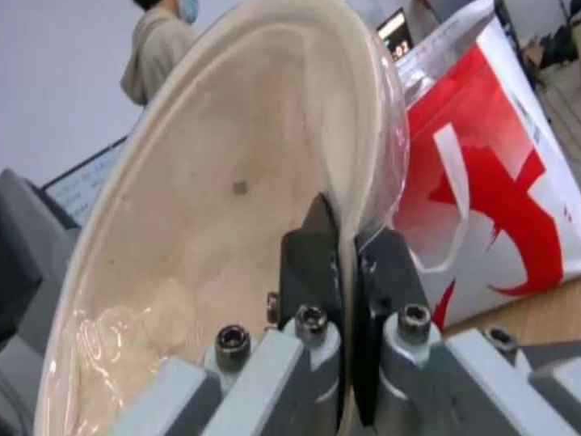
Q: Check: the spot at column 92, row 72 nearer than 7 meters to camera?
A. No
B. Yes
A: B
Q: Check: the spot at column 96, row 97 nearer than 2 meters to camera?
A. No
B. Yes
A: A
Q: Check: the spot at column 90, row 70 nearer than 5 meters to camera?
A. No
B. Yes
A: B
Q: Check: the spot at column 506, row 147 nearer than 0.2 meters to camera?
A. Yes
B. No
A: B
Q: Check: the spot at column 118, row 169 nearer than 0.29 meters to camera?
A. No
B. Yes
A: B
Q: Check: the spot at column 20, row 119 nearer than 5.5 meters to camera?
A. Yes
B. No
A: A
